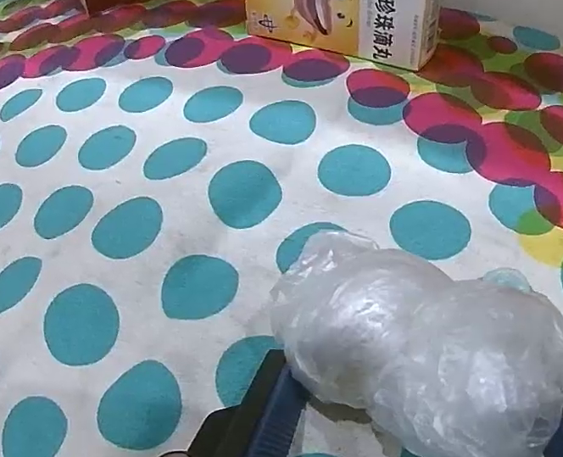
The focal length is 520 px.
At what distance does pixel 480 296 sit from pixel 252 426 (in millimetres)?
48

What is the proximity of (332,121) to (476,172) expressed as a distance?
55 mm

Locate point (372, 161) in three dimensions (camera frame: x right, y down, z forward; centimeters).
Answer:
(3.0, -2.3, 17.3)

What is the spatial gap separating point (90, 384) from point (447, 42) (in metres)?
0.199

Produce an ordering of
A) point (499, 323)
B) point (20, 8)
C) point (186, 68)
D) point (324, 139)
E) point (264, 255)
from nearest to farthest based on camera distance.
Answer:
point (499, 323) < point (264, 255) < point (324, 139) < point (186, 68) < point (20, 8)

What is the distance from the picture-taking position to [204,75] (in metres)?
0.216

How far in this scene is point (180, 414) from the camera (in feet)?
0.408

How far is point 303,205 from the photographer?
16.3 centimetres

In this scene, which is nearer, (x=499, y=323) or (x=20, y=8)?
(x=499, y=323)

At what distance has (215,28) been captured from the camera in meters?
0.242

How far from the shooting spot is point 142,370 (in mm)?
133

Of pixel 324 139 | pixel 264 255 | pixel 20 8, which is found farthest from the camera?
pixel 20 8

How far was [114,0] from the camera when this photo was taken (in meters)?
0.270

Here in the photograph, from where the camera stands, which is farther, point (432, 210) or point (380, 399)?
point (432, 210)

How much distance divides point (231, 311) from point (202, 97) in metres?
0.100

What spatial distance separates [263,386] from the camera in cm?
10.2

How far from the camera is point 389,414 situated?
9.0 centimetres

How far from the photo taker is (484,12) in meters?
0.239

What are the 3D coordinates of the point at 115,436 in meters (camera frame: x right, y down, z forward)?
(-0.045, 0.051, 0.122)

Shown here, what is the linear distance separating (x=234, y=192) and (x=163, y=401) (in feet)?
0.235

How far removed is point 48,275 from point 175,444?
72mm

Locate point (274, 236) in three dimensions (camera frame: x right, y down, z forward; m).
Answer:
(-0.002, 0.003, 0.156)

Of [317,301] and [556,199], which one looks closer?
[317,301]
